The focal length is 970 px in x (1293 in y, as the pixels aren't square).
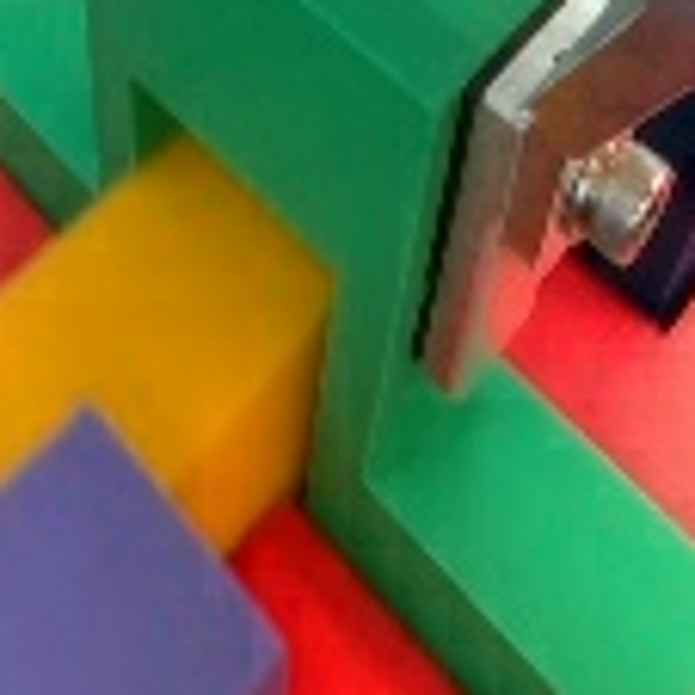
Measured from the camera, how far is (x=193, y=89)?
5.23 inches

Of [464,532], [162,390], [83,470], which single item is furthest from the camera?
[464,532]

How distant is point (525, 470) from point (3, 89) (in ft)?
0.352

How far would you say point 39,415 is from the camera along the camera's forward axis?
11.9 cm

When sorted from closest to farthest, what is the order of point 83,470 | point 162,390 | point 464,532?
point 83,470 → point 162,390 → point 464,532

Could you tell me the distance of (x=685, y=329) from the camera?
7.26 inches

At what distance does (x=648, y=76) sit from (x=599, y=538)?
0.060m

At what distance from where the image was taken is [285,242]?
0.136 m

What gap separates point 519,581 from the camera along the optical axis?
14.1 cm

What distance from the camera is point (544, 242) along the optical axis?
0.405 feet

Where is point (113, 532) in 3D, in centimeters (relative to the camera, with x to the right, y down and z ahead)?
(-2.3, 1.3, 9.1)

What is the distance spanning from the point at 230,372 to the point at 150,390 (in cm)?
1.1

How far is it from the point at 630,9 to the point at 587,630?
0.221 ft

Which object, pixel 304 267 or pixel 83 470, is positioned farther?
pixel 304 267

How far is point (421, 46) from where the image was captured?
4.27 inches

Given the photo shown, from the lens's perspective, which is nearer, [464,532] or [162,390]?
[162,390]

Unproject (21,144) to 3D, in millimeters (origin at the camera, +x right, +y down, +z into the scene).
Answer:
(-62, -29, 177)

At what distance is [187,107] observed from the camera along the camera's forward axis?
13.6cm

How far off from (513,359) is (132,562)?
101mm

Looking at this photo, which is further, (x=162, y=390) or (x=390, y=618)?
(x=390, y=618)

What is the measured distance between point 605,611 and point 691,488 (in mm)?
35

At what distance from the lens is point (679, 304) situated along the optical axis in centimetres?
18.8

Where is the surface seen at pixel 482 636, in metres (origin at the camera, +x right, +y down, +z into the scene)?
(0.019, 0.031, 0.139)
